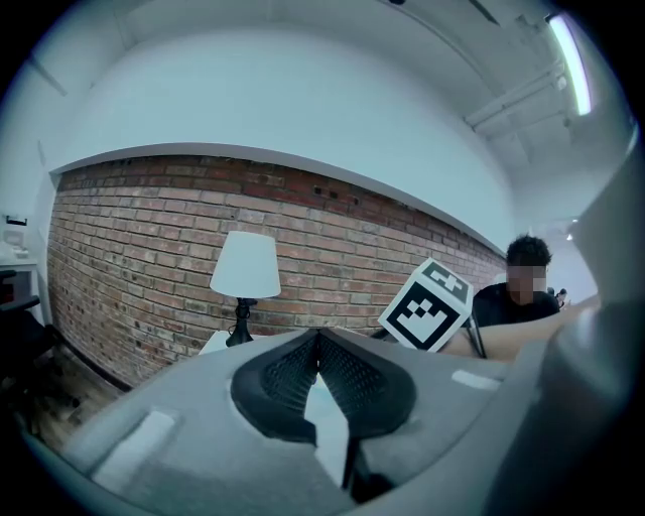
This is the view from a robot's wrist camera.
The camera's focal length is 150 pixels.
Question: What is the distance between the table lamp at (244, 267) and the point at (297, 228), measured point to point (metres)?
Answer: 0.325 m.

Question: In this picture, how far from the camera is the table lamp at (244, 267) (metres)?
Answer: 0.369 m.

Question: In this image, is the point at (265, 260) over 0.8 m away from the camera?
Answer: No.

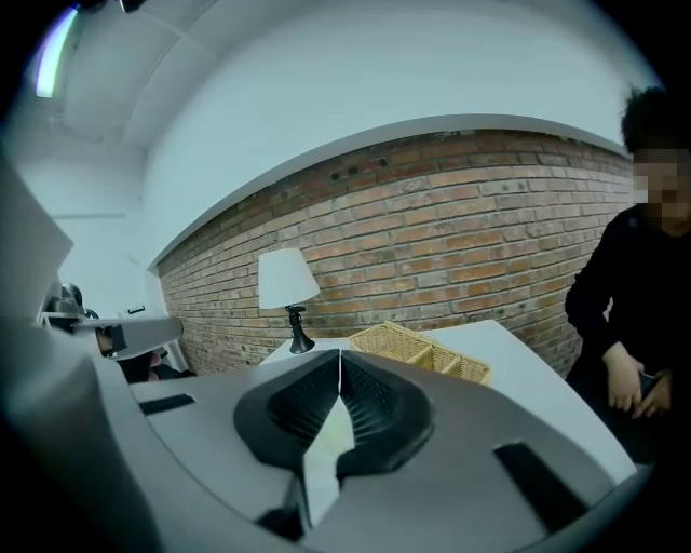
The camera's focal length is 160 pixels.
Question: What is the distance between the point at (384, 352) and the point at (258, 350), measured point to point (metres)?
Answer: 0.808 m.

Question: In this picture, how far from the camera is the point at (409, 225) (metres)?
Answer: 0.553 m.

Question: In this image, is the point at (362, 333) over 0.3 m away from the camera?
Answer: Yes.

